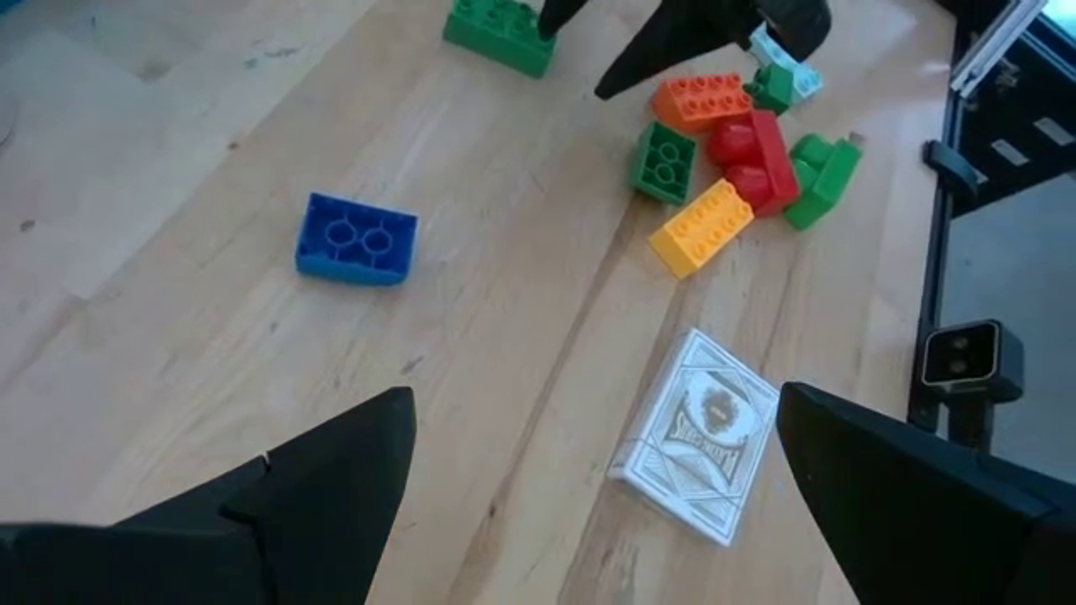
is the small blue brick located at (357, 236) thinner than 1 in across
(yes/no) no
Please tell me the depth of the small blue brick located at (357, 236) as seen from the camera. Reply in plain English. Somewhere near 9.9 in.
How far off is the green brick located at (663, 162) from whoever took this picture? Reply in plain English. It's 12.8 in away.
Find the real distance, not the image one, between the green brick located at (663, 162) and the small blue brick located at (357, 236). Reply in plain English. It's about 7.1 in.
